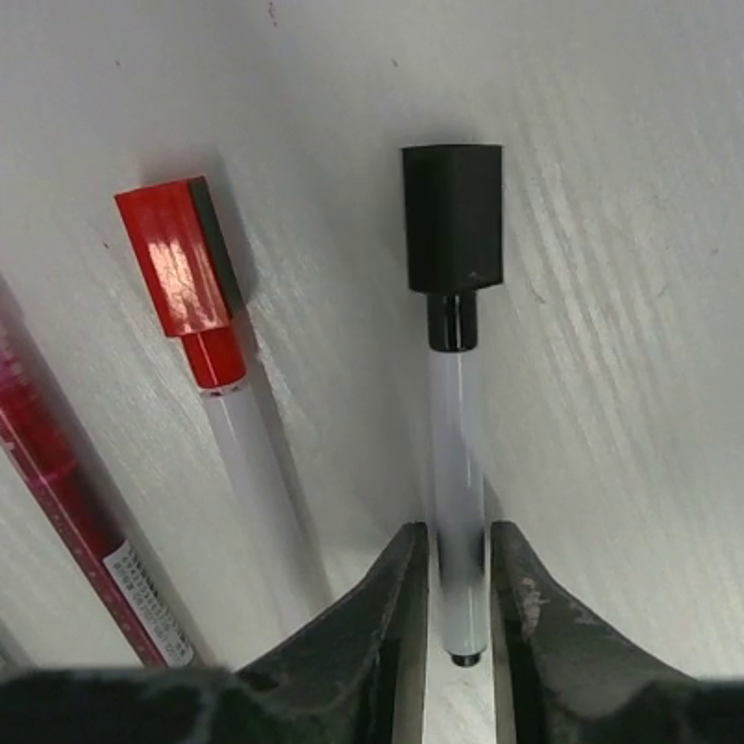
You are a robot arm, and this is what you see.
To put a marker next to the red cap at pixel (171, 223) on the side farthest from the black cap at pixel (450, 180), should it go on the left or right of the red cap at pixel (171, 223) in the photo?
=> left
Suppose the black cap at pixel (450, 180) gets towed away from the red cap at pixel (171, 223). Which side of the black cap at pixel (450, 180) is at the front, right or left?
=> right
